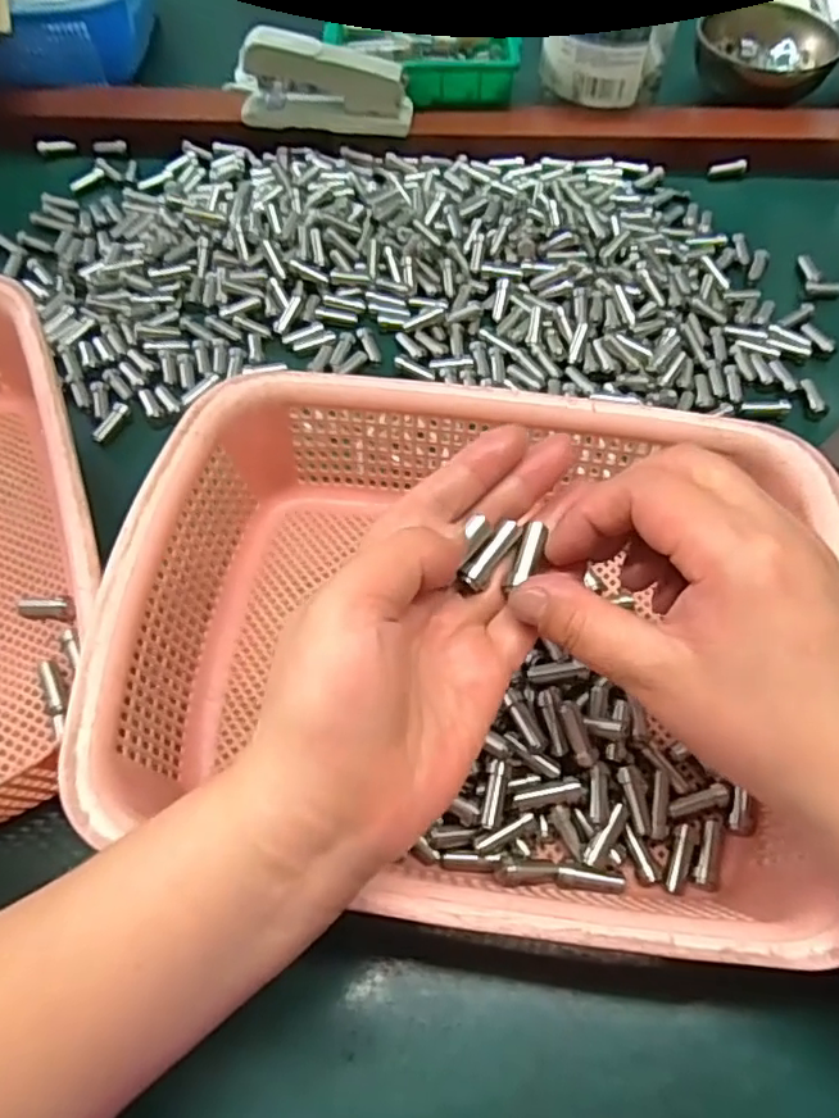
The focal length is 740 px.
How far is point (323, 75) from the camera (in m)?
0.512
